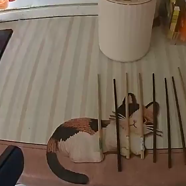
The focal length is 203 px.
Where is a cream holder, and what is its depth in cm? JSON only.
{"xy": [125, 20], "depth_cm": 44.5}
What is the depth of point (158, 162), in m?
0.422
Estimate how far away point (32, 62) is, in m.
0.588
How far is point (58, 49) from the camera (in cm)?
61.1
